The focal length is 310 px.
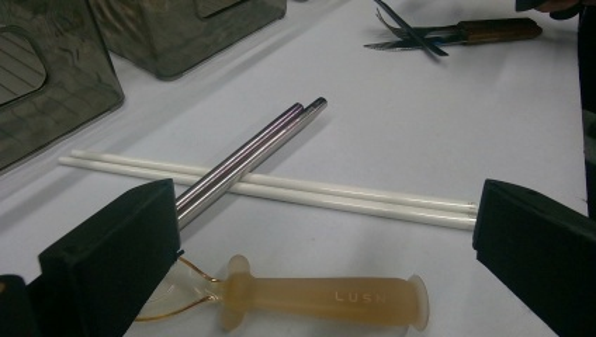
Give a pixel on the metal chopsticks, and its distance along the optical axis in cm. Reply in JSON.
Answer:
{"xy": [245, 159], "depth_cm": 17.0}

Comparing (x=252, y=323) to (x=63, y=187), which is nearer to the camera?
(x=252, y=323)

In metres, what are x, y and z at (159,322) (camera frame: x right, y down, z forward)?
(-0.053, 0.059, 0.117)

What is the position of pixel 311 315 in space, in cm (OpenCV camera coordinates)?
(0.5, 5.8, 12.0)

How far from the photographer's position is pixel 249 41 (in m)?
0.260

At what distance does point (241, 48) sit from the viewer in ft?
0.822

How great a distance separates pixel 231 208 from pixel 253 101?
0.284ft

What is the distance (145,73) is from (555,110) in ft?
1.043

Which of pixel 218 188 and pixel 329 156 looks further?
pixel 329 156

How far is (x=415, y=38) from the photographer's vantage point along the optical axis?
11.31 inches

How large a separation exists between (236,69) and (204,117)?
0.059 metres

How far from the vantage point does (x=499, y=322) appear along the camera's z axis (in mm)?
131

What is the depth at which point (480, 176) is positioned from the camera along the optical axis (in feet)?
0.613

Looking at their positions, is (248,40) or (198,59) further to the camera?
(248,40)

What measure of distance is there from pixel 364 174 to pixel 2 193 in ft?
0.599

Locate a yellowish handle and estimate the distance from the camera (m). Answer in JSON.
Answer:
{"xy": [324, 301], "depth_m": 0.119}

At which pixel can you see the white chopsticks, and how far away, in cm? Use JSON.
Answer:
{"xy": [281, 190], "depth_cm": 15.9}

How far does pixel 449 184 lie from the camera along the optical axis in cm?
18.0

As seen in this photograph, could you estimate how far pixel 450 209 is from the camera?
16.4 cm

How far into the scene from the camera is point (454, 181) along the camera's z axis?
0.596 ft
